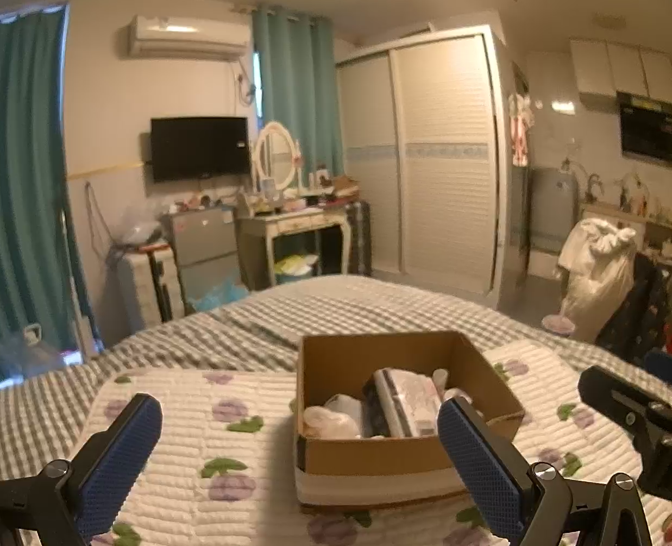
Estimate, in the real 3D scene, the distance from the spot at (99, 96) to the spot at (356, 106). Answer in inches. Return JSON. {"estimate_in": 81.1}
Say whether the spot at (99, 96) is located less than 100 inches from the camera that shot this. Return JSON. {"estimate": true}
Where along the depth axis is the spot at (281, 432), counting from the camera? Answer in inches. Return JSON. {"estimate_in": 14.7}
The spot at (356, 106) or the spot at (35, 399), farther from camera? Return JSON. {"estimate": "spot at (356, 106)"}
In this photo, does the spot at (88, 144) lie less than 100 inches from the point the shot was taken from? Return JSON. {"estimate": true}
For the spot at (278, 366) and the spot at (150, 389), whose distance to the camera is larger? Return JSON. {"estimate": "spot at (278, 366)"}
